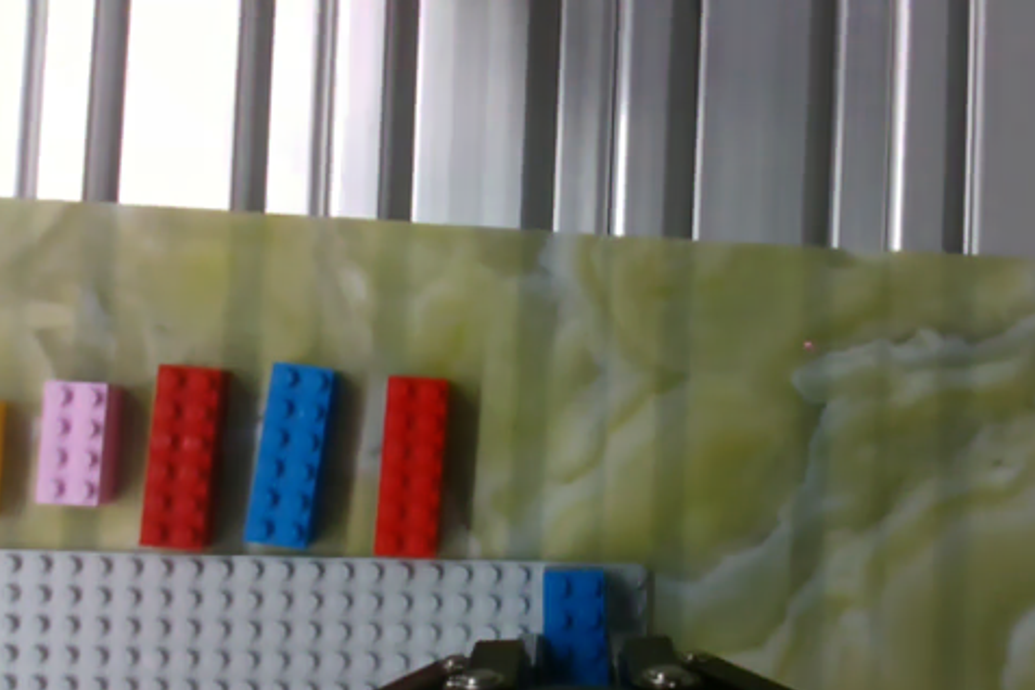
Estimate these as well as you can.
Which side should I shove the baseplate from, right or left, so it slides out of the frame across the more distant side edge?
left
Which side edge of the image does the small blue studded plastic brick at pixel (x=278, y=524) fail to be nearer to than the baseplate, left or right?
left
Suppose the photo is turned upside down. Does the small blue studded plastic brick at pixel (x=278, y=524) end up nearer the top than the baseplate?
no
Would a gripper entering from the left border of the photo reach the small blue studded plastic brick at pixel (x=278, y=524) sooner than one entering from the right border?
yes
